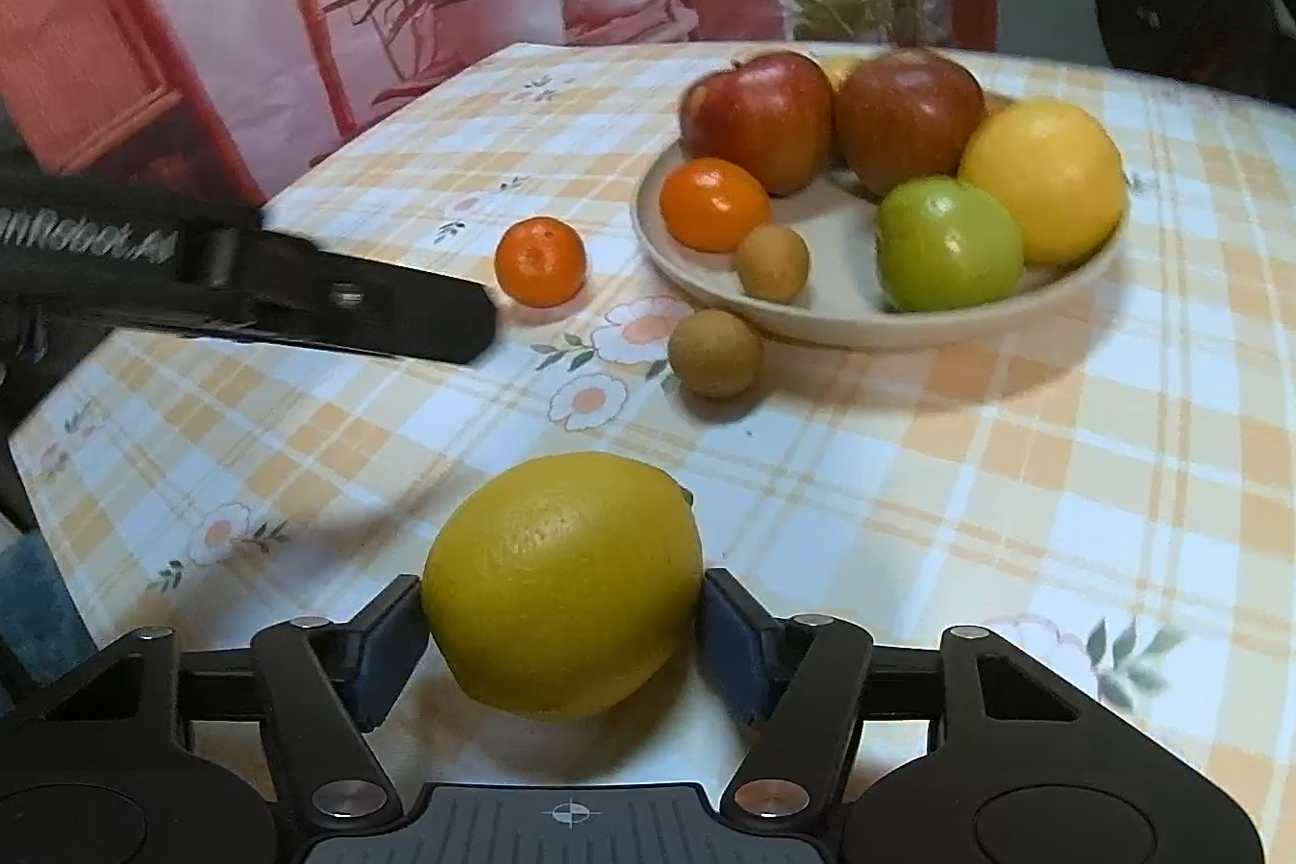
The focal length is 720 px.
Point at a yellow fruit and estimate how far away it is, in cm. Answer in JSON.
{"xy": [560, 587], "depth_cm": 11.5}
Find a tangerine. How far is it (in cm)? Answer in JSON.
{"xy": [715, 201], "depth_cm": 25.3}
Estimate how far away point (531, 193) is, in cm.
37.3
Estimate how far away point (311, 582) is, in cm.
21.9
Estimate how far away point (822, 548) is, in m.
0.171
